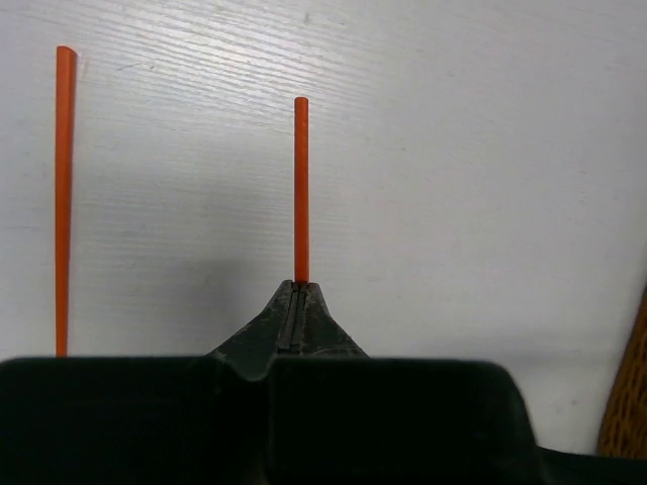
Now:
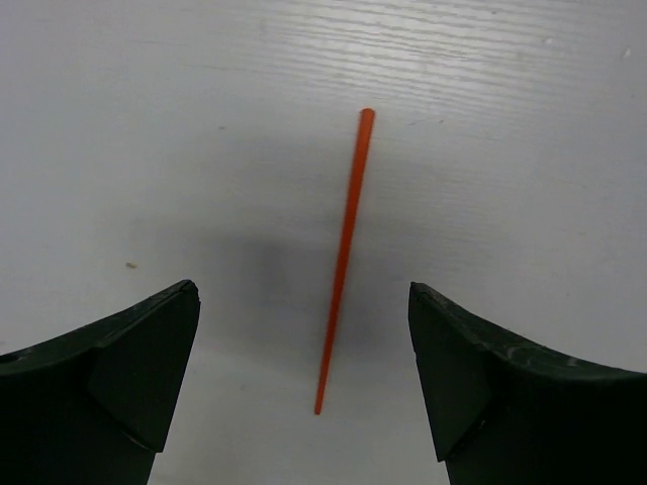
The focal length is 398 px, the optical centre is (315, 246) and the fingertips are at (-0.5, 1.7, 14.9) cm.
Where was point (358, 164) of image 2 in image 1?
[63, 109]
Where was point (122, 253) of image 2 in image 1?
out of view
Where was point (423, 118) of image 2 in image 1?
[132, 63]
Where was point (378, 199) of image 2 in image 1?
[97, 150]
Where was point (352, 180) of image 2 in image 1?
[59, 126]
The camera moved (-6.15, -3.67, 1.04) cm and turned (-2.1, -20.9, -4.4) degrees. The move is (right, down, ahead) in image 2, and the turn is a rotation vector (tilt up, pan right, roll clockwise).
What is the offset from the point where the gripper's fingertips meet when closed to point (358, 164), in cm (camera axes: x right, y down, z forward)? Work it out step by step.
Match in image 1: (63, 109)
Lens distortion: small
With the camera's turn undone = (63, 109) rotated by (2.1, 20.9, 4.4) degrees = (242, 101)
Disparity in x = 242 - 358 = -116 px
Pixels from centre = 242 - 315 = -73 px
Depth = (focal length * move right - pixels from centre * move ahead) / disparity = (398 * (-6.15) - (-73) * 1.04) / (-116) = (-2447.7 - (-75.92)) / (-116) = -2371.78 / (-116) = 20.4 cm
Right of the camera = (x - centre x) * depth / focal length = (358 - 315) * 20.4 / 398 = 2.2 cm
Down from the camera = (y - centre y) * depth / focal length = (164 - 246) * 20.4 / 398 = -4.2 cm
From the fingertips = (right, down, depth) - fingertips = (2.2, -4.2, 20.4) - (-0.5, 1.7, 14.9) = (2.7, -5.9, 5.5) cm
Between the fingers? no
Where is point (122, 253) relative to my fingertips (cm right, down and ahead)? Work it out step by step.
Match in image 1: out of view, so can't triangulate
Depth: about 23.6 cm
Right of the camera = (x - centre x) * depth / focal length = (122 - 315) * 23.6 / 398 = -11.4 cm
Down from the camera = (y - centre y) * depth / focal length = (253 - 246) * 23.6 / 398 = 0.4 cm
From the fingertips = (right, down, depth) - fingertips = (-11.4, 0.4, 23.6) - (-0.5, 1.7, 14.9) = (-10.9, -1.3, 8.7) cm
Between the fingers? no
